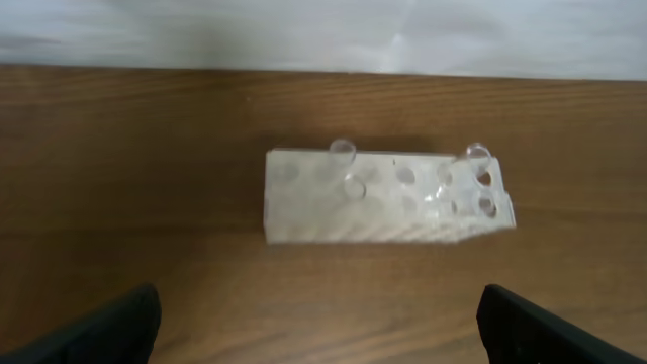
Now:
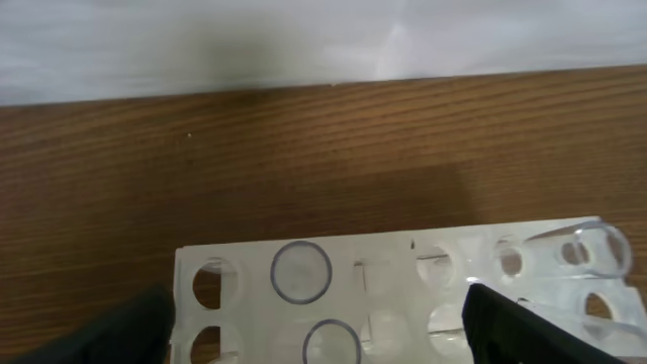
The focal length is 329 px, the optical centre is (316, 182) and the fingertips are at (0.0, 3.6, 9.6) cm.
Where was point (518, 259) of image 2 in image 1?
[451, 176]
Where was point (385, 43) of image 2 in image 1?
[388, 48]
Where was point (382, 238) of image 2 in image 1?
[378, 157]
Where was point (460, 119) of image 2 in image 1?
[436, 106]
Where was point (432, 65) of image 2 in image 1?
[420, 65]
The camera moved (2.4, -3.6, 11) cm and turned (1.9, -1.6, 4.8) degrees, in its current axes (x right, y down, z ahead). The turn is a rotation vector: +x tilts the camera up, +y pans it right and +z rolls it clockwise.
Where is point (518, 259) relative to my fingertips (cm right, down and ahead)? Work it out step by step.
Match in image 1: (451, 176)
Lens distortion: small
With the camera's turn undone = (451, 176) rotated by (-1.9, 1.6, -4.8) degrees = (461, 175)
Shift in y = 175 − 259 = -84 px
Pixels from centre = 175 − 182 = -7 px
Depth = (focal length × move down − pixels from centre × move ahead) ÷ shift = (329 × (-3.6) − (-7) × 11) ÷ (-84) = (-1184.4 − (-77)) ÷ (-84) = -1107.4 ÷ (-84) = 13.2 cm
Right of the camera = (x − centre x) × depth ÷ focal length = (518 − 316) × 13.2 ÷ 329 = 8.1 cm
Down from the camera = (y − centre y) × depth ÷ focal length = (259 − 182) × 13.2 ÷ 329 = 3.1 cm
Offset = (right, down, depth) − fingertips = (8.1, 3.1, 13.2) − (0.0, 3.6, 9.6) = (8.1, -0.5, 3.6) cm
Between the fingers? no
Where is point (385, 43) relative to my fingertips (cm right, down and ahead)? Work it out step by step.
Match in image 1: (388, 48)
Lens distortion: small, but there's too little parallax to triangulate reliably
Depth ≈ 23.6 cm
Right of the camera = (x − centre x) × depth ÷ focal length = (385 − 316) × 23.6 ÷ 329 = 4.9 cm
Down from the camera = (y − centre y) × depth ÷ focal length = (43 − 182) × 23.6 ÷ 329 = -10.0 cm
Offset = (right, down, depth) − fingertips = (4.9, -10.0, 23.6) − (0.0, 3.6, 9.6) = (4.9, -13.6, 14.0) cm
Between the fingers? no
